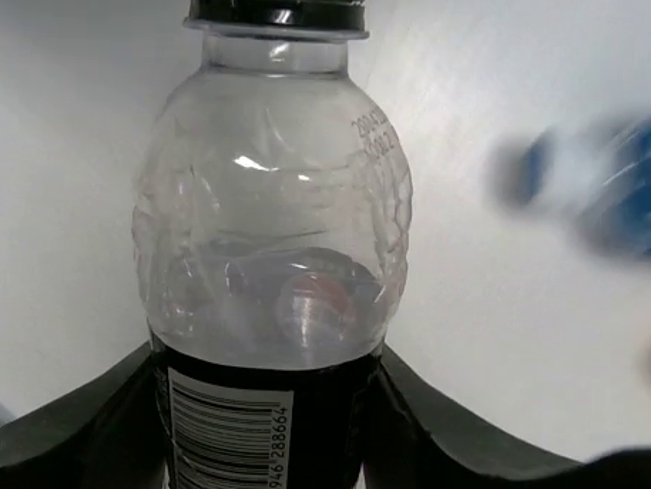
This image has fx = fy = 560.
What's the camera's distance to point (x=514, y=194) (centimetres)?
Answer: Somewhere near 24.8 cm.
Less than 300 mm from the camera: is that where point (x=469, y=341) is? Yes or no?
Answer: yes
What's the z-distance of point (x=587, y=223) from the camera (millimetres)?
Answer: I'd say 251 mm.
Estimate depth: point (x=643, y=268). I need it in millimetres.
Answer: I'd estimate 255 mm.
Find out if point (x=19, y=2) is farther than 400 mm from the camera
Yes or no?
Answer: no
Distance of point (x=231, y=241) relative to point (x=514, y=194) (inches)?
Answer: I'd say 7.1 in.
